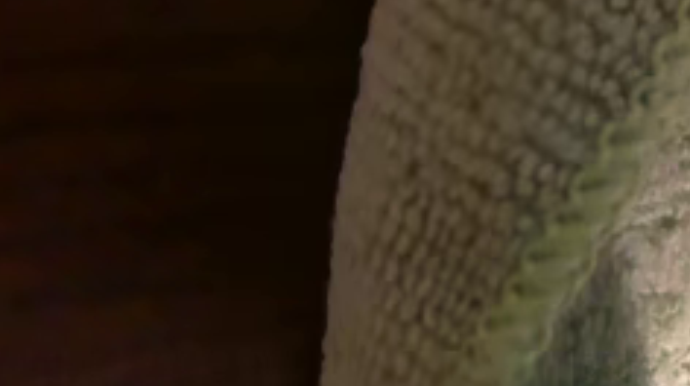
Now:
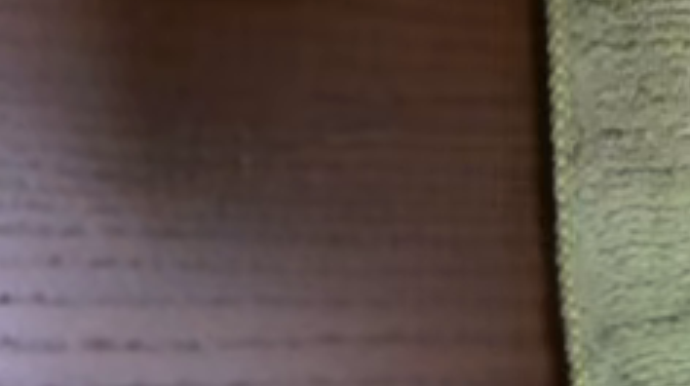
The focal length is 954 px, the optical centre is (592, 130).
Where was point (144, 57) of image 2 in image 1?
out of view
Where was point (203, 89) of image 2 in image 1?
out of view
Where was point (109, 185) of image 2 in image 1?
out of view
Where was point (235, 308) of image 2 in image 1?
out of view
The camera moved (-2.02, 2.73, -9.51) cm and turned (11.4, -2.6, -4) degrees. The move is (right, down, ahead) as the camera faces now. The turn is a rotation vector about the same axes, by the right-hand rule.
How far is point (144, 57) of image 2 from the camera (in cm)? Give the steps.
In image 1: out of view, so can't triangulate
Depth by eye: about 13.7 cm
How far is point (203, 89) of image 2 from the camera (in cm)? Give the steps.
In image 1: out of view, so can't triangulate
Depth by eye: about 14.1 cm
